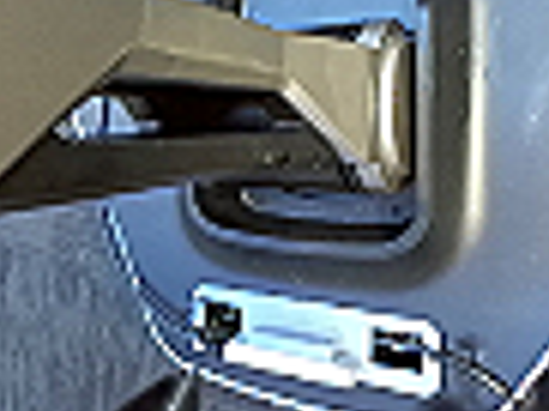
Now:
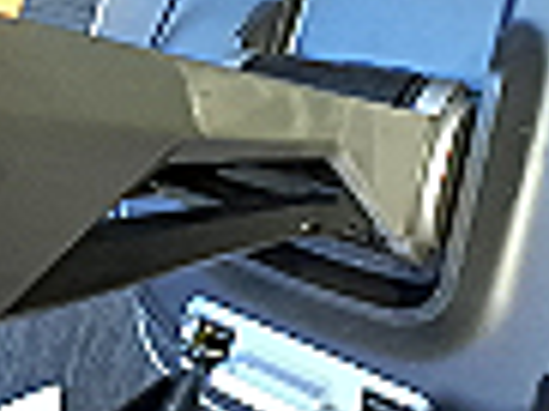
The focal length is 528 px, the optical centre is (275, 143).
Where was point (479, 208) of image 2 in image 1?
[437, 132]
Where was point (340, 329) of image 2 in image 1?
[337, 278]
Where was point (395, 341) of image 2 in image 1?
[389, 275]
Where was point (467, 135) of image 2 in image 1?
[412, 69]
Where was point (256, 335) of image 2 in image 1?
[263, 306]
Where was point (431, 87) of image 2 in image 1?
[368, 27]
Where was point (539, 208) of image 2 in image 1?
[492, 121]
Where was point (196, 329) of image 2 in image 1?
[203, 314]
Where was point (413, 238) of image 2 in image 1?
[379, 165]
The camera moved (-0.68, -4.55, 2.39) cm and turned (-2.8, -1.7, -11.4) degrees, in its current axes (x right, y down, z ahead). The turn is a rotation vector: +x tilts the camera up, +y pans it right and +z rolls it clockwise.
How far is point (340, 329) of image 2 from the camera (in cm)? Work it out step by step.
In image 1: (337, 278)
Lens distortion: small
With the camera's turn undone = (337, 278) rotated by (2.8, 1.7, 11.4) degrees = (327, 262)
Parallax in y = 262 - 329 = -67 px
Pixels from centre = 262 - 143 = 119 px
Depth = (focal length * move down - pixels from centre * move ahead) / parallax = (528 * (-4.55) - 119 * 2.39) / (-67) = (-2402.4 - 284.41) / (-67) = -2686.81 / (-67) = 40.1 cm
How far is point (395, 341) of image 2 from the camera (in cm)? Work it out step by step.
In image 1: (389, 275)
Lens distortion: small
With the camera's turn undone = (389, 275) rotated by (2.8, 1.7, 11.4) degrees = (378, 270)
Parallax in y = 270 - 341 = -71 px
Pixels from centre = 270 - 143 = 127 px
Depth = (focal length * move down - pixels from centre * move ahead) / parallax = (528 * (-4.55) - 127 * 2.39) / (-71) = (-2402.4 - 303.53) / (-71) = -2705.93 / (-71) = 38.1 cm
